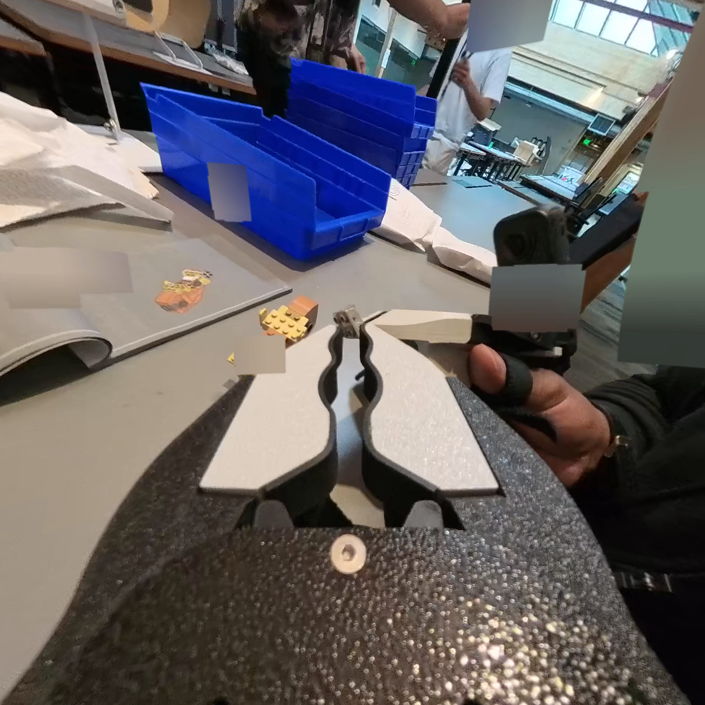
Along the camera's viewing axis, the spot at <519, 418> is 15.5 cm out.
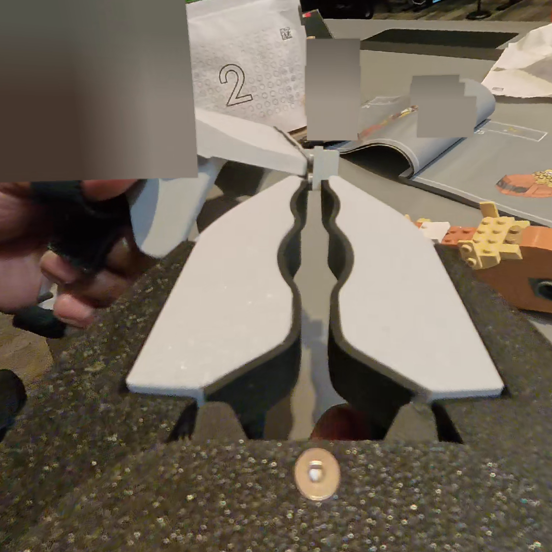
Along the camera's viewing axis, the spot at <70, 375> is 7.3 cm out.
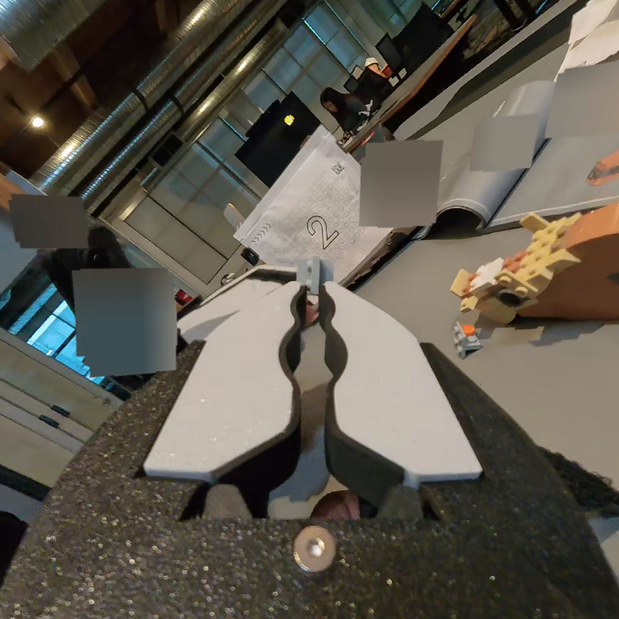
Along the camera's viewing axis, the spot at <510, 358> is 17.3 cm out.
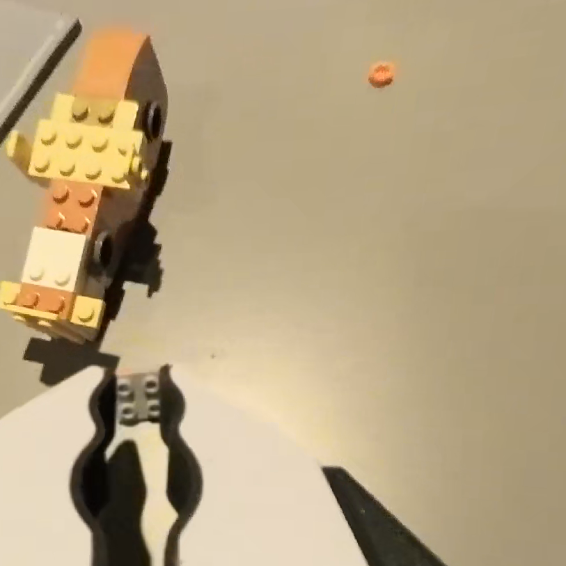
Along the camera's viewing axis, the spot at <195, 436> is 9.7 cm out.
